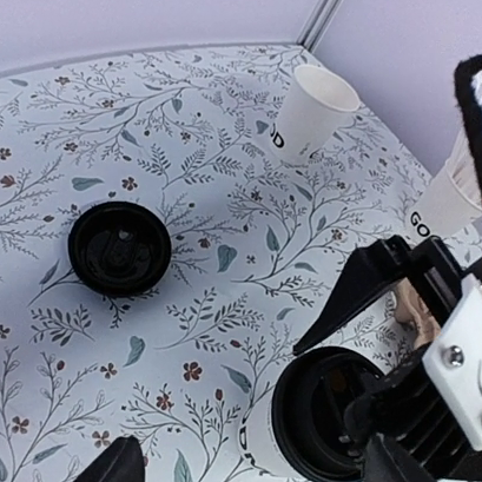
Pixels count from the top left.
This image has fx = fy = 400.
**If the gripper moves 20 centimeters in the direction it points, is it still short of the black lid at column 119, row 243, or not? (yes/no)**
Yes.

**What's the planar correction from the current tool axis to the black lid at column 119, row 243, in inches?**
Go 4.8 inches left and 2.1 inches down.

